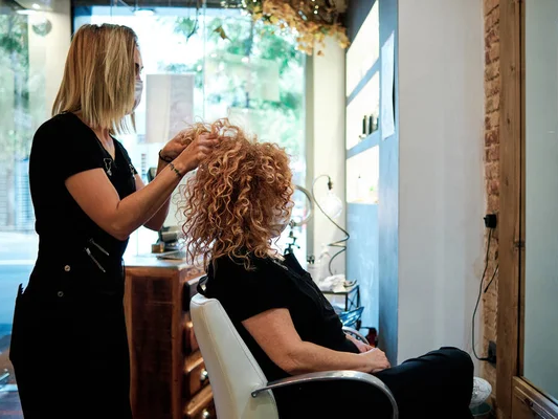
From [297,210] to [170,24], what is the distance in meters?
2.06

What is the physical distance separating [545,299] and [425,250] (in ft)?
2.04

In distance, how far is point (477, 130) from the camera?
2.77 metres

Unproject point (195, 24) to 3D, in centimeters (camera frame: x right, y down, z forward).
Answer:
(-64, -142, 423)

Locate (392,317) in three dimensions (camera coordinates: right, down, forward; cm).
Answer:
(60, 58, 293)

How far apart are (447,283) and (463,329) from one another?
0.84 feet

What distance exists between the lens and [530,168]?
2.35 metres

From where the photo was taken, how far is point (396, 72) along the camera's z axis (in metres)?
2.80

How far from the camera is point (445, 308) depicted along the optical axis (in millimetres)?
2808

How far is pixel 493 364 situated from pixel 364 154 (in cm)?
206

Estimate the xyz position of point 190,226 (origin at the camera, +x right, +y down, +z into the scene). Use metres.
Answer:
(-0.27, 0.05, 1.64)

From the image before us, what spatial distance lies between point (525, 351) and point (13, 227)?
3.15 metres

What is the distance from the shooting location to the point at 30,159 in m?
1.39

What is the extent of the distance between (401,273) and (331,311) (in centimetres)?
111

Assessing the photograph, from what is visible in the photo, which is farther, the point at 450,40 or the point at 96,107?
the point at 450,40

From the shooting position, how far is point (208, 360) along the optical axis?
1.55 m

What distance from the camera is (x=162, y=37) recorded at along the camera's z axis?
13.2 feet

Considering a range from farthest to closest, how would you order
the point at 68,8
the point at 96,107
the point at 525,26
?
1. the point at 68,8
2. the point at 525,26
3. the point at 96,107

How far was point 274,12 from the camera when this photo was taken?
4.60m

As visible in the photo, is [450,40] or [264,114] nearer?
[450,40]

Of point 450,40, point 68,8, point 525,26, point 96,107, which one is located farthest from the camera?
point 68,8

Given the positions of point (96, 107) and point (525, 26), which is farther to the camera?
point (525, 26)

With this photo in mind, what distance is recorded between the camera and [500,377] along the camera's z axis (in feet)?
8.35
